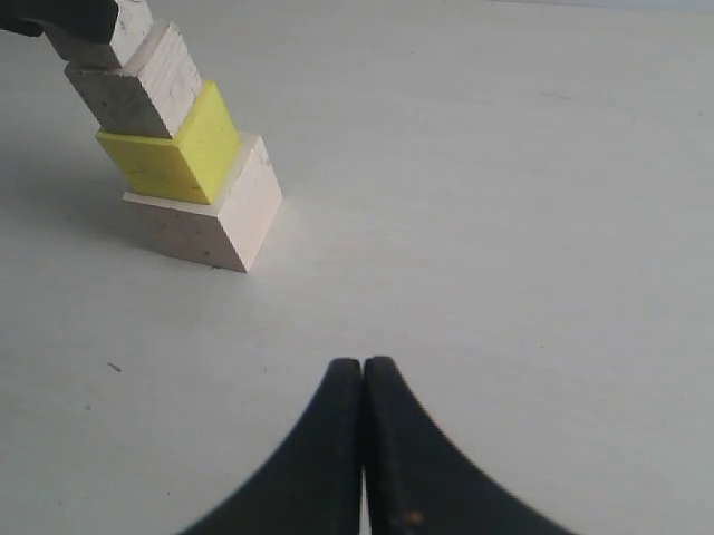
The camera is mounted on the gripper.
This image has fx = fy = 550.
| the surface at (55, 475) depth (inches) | 14.9 |
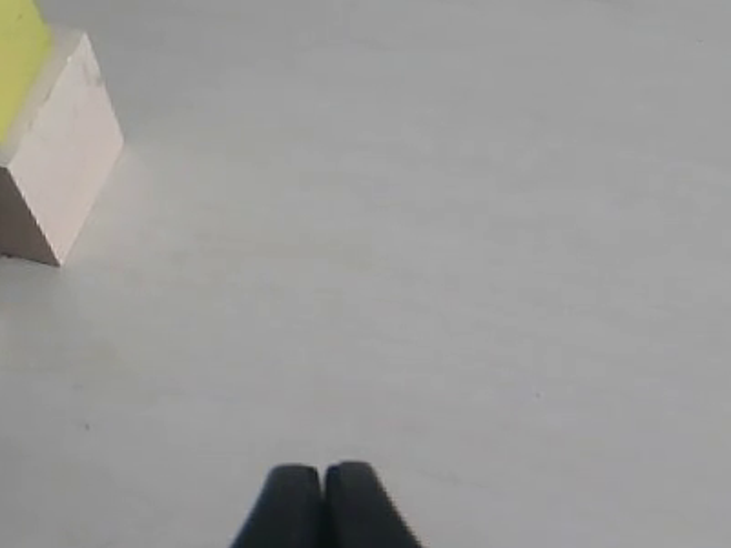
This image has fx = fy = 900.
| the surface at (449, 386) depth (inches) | 15.8 |
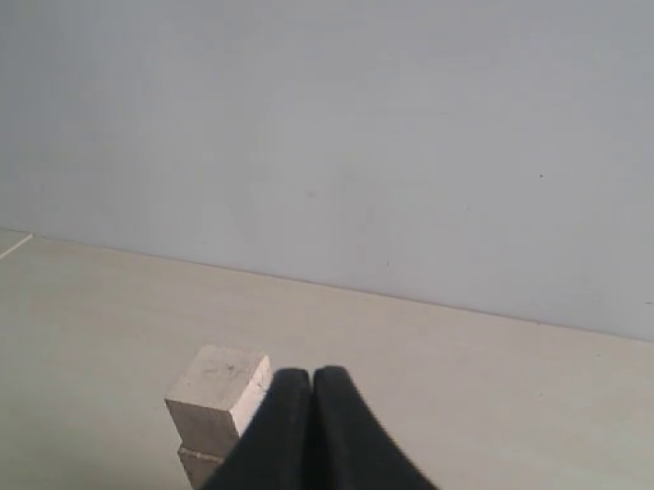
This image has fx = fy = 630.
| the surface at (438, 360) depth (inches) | 25.0 |
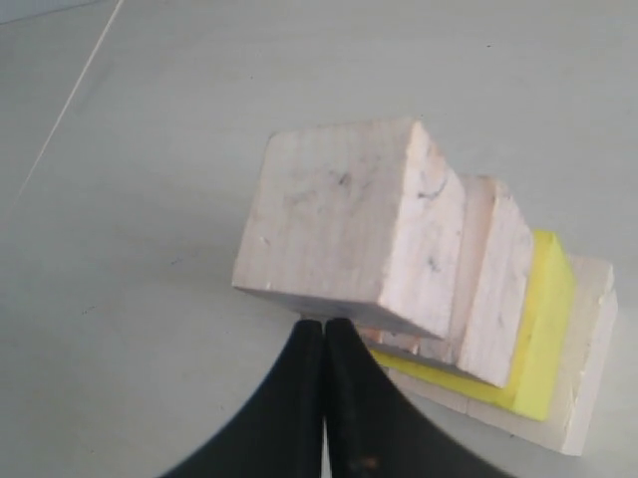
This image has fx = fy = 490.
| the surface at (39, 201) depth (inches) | 26.2 |
